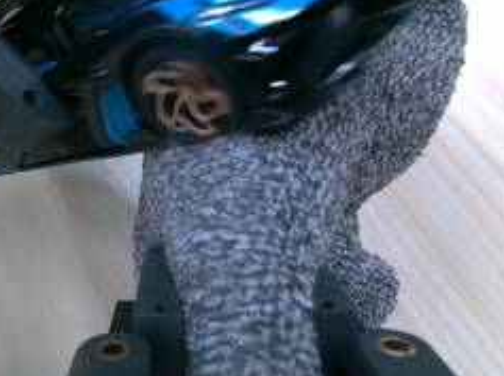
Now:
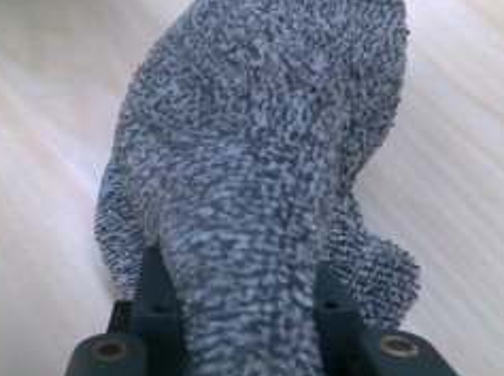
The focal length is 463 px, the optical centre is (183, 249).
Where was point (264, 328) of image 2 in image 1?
moved
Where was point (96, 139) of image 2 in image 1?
hidden
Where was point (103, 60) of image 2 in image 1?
hidden
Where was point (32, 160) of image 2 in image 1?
hidden
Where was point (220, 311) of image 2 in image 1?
moved
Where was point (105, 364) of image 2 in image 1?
on the gripper
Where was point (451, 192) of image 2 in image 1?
out of view
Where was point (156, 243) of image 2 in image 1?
on the gripper
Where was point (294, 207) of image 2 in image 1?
moved
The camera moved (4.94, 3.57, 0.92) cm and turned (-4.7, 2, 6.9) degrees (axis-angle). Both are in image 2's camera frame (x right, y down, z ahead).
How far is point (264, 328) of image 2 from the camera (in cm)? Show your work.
Match in image 1: it moved, so can't triangulate
Depth by eye ≈ 7.1 cm
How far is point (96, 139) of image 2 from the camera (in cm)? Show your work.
Match in image 1: hidden, so can't triangulate
Depth by eye ≈ 17.6 cm
